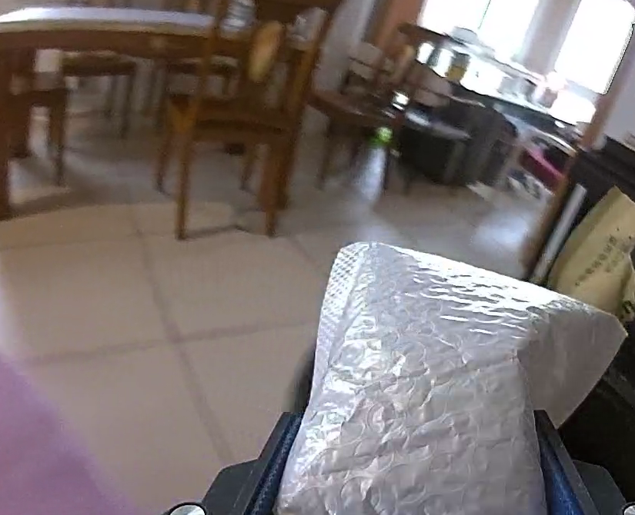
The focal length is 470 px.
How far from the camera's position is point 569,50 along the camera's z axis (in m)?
3.614

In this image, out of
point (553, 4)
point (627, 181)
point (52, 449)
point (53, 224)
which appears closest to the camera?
point (52, 449)

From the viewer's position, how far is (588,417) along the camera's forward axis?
0.759ft

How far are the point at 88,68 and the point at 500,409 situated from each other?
2.731 metres

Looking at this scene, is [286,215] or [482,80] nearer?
[286,215]

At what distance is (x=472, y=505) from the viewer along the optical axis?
0.268 feet

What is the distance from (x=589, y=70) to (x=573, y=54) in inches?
9.25

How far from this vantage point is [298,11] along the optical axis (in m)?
1.414

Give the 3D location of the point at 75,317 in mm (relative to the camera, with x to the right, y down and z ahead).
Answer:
(-706, 149, 1240)

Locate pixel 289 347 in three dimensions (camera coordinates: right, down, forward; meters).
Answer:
(-0.082, 0.253, 1.341)

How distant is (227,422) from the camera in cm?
106.0

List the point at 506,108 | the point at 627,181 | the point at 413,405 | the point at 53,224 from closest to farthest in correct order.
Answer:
the point at 413,405 < the point at 627,181 < the point at 53,224 < the point at 506,108

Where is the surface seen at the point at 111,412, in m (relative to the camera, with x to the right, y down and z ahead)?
(-0.498, 0.342, 1.000)

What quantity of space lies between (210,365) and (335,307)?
114.5cm

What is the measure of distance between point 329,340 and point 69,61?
273.8cm

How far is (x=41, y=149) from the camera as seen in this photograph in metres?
2.155

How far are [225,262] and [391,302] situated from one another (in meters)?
1.553

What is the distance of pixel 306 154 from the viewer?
110.19 inches

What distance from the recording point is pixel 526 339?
0.110 metres

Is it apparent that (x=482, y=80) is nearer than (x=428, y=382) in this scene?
No

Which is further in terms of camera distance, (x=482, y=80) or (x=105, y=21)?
(x=482, y=80)

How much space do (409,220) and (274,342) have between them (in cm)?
122.3

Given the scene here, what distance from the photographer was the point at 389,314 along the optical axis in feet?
0.402
